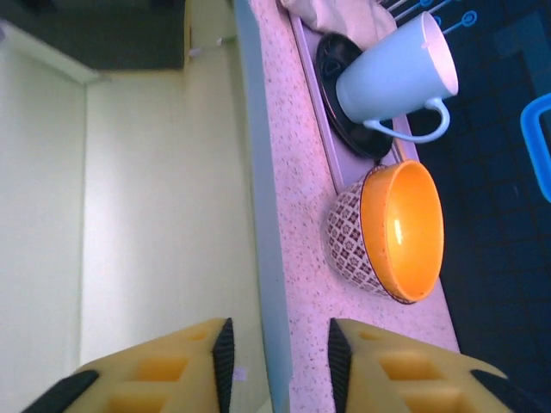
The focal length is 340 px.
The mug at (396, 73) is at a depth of 316 millimeters.
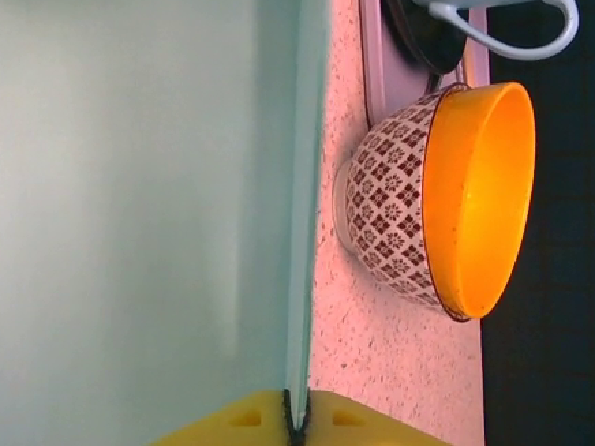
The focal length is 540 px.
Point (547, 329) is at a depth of 467 millimeters.
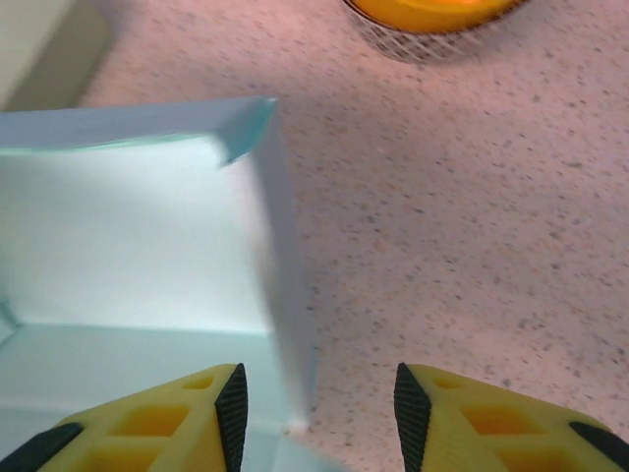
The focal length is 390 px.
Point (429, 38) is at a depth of 184 millimeters.
